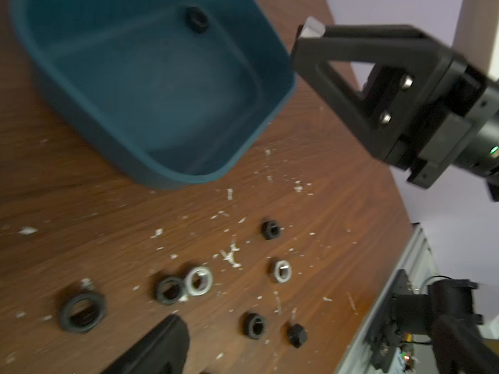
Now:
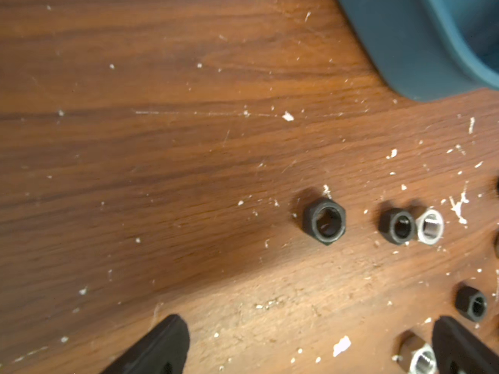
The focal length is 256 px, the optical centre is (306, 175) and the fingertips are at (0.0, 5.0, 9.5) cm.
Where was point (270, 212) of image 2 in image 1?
[13, 325]
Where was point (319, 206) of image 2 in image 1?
[70, 302]
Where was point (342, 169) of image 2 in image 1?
[102, 260]
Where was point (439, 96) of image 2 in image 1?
[175, 187]
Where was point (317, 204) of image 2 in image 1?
[69, 300]
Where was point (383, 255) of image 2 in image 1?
[163, 318]
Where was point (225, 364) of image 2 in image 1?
out of view
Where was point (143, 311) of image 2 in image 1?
out of view
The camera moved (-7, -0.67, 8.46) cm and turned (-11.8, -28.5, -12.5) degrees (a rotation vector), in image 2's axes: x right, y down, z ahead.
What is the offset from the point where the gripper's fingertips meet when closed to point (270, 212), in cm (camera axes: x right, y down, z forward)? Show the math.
Same point in image 1: (13, 325)
Lens distortion: small
Without the rotation = (13, 325) rotated by (11.8, 28.5, 12.5) degrees = (208, 196)
Parallax in x = 208 − 270 = -62 px
Pixels from centre = 208 − 306 = -98 px
Depth = (focal length × move right − pixels from centre × move ahead) / parallax = (256 × (-7) − (-98) × 8.46) / (-62) = (-1792 − (-829.08)) / (-62) = -962.92 / (-62) = 15.5 cm
Right of the camera = (x − centre x) × depth / focal length = (270 − 306) × 15.5 / 256 = -2.2 cm
Down from the camera = (y − centre y) × depth / focal length = (212 − 175) × 15.5 / 256 = 2.2 cm
Offset = (right, down, depth) − fingertips = (-2.2, 2.2, 15.5) − (0.0, 5.0, 9.5) = (-2.2, -2.8, 6.0) cm
Between the fingers? no
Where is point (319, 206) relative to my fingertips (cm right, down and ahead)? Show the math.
Same point in image 1: (70, 302)
Lens distortion: small
Without the rotation = (70, 302) rotated by (11.8, 28.5, 12.5) degrees = (237, 193)
Parallax in x = 237 − 319 = -82 px
Pixels from centre = 237 − 306 = -69 px
Depth = (focal length × move right − pixels from centre × move ahead) / parallax = (256 × (-7) − (-69) × 8.46) / (-82) = (-1792 − (-583.74)) / (-82) = -1208.26 / (-82) = 14.7 cm
Right of the camera ≈ 0.7 cm
Down from the camera ≈ 1.6 cm
Offset = (right, down, depth) − fingertips = (0.7, 1.6, 14.7) − (0.0, 5.0, 9.5) = (0.7, -3.4, 5.2) cm
Between the fingers? no
